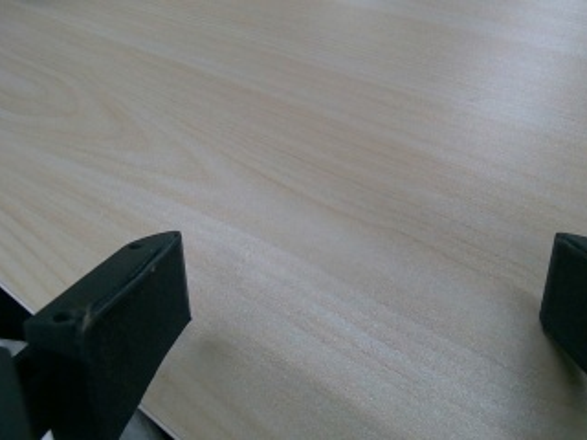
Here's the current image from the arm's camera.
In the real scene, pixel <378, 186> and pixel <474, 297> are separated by 5 cm, point to point.
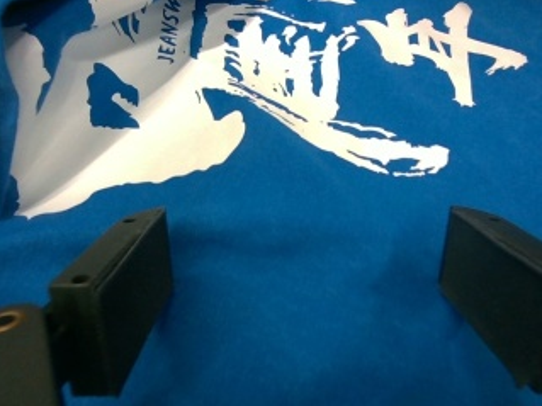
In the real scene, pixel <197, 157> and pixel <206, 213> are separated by 2 cm, point to point.
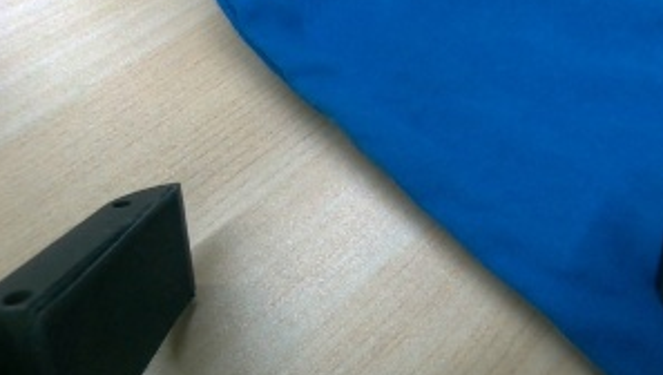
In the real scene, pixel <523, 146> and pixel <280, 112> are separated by 6 cm, point to point.
